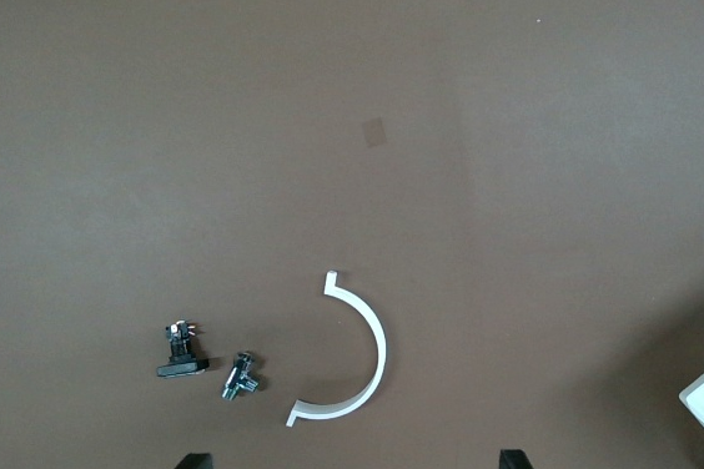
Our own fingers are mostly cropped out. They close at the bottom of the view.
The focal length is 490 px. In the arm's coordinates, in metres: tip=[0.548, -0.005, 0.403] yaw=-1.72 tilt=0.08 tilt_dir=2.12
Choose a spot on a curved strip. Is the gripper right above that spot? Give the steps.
Curved strip: pixel (306, 410)
Going straight down, the gripper lands at: (402, 283)
Gap right in the picture ≈ -0.118 m
Gap up in the picture ≈ -0.152 m
Picture right, in the arm's axes = (cos(yaw), sin(yaw)) = (cos(-1.72), sin(-1.72)) = (-0.149, -0.989)
Picture up, in the arm's axes = (-sin(yaw), cos(yaw)) = (0.989, -0.149)
Move = gap right × picture right + gap up × picture up = -0.118 × (-0.149, -0.989) + (-0.152) × (0.989, -0.149) = (-0.133, 0.139) m
Goal = tip + move = (0.548, -0.005) + (-0.133, 0.139) = (0.415, 0.134) m
Distance to move = √((-0.133)² + 0.139²) = 0.192 m
Lined up (within 0.02 m)? 0.192 ≥ 0.02, so no
